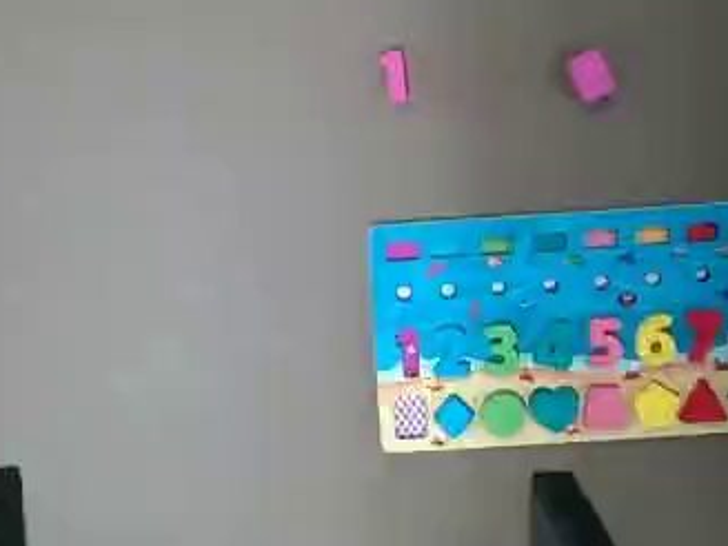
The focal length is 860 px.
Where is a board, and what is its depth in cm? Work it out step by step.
Pixel: (618, 325)
Opposite edges: (667, 208), (680, 434)
Size in the image = √((680 − 667)² + (434 − 208)²) = 226 px
True size ≈ 17.6 cm
Depth = focal length × true size / size in the image = 860 × 17.6 / 226 = 67.0 cm
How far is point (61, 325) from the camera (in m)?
0.663
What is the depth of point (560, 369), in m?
0.655
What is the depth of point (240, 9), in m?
0.630
